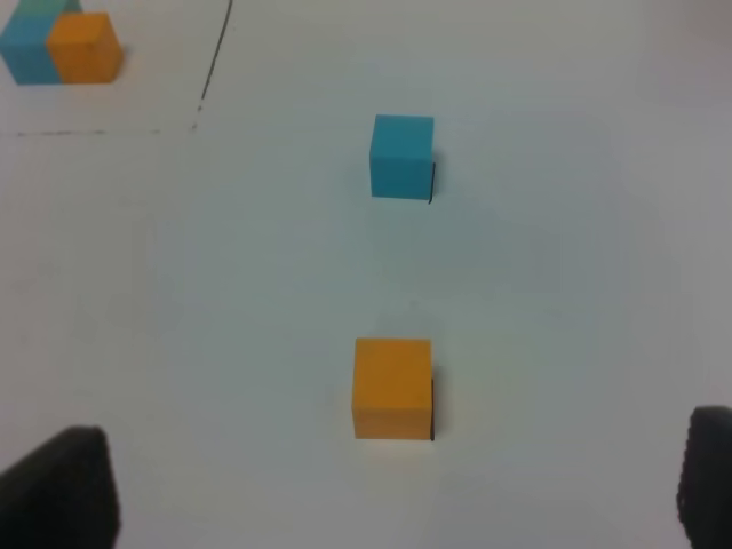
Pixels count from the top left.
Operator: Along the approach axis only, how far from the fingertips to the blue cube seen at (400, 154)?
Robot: 14.1 inches
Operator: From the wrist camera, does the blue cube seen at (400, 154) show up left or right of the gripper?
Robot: right
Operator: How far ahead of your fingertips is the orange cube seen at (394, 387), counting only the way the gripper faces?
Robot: 8.2 inches
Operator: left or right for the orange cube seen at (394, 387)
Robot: right
